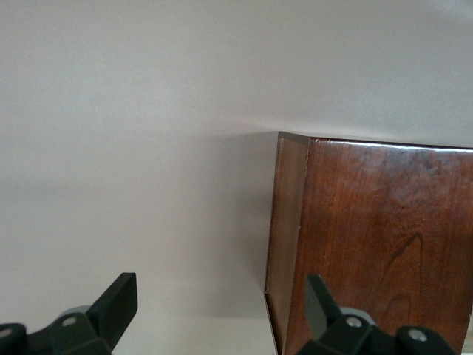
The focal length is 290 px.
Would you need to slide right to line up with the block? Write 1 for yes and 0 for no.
1

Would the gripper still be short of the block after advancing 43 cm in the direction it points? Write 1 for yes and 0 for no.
0

